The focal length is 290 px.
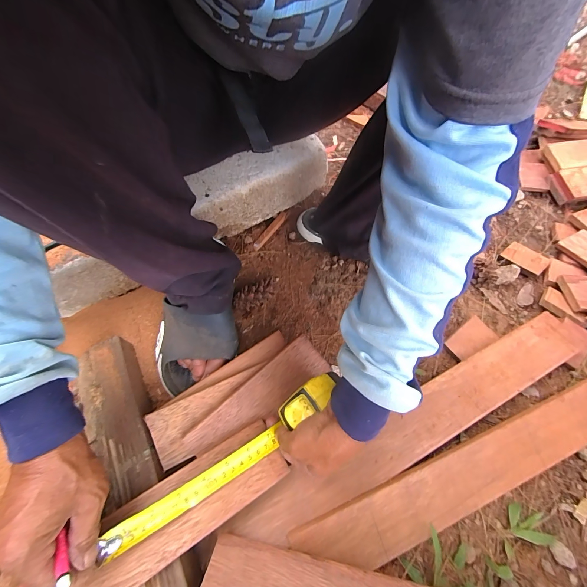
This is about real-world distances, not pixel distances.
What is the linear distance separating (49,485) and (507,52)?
0.405 meters

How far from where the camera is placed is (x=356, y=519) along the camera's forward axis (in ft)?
1.006

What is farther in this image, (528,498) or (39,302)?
(528,498)

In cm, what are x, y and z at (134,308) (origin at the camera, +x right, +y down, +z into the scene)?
(-24.6, 2.3, 44.2)

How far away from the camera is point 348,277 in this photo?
48.6 cm

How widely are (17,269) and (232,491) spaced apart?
283 millimetres

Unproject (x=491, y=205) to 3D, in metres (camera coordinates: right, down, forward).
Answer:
(0.131, -0.058, 0.190)

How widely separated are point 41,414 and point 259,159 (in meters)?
0.426

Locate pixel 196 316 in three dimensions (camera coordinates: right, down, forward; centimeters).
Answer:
(-13.1, 3.1, 38.8)

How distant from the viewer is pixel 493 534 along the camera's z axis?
12.65 inches

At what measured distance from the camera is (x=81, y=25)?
4.41 inches

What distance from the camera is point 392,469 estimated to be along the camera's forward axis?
0.331 meters

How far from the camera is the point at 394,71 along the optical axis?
206 millimetres

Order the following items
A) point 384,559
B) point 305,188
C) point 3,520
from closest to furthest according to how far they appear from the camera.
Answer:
point 3,520, point 384,559, point 305,188

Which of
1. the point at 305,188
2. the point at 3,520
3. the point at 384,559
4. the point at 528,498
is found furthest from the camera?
the point at 305,188

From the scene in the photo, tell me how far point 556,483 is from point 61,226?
1.824 feet

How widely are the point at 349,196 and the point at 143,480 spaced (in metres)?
0.422

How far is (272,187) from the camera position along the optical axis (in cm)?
48.6

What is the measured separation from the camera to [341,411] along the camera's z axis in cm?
24.6

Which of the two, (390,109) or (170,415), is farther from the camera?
(170,415)

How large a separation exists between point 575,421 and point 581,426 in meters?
0.012

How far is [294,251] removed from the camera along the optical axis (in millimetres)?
512

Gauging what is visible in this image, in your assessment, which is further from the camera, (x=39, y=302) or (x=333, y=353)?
(x=333, y=353)
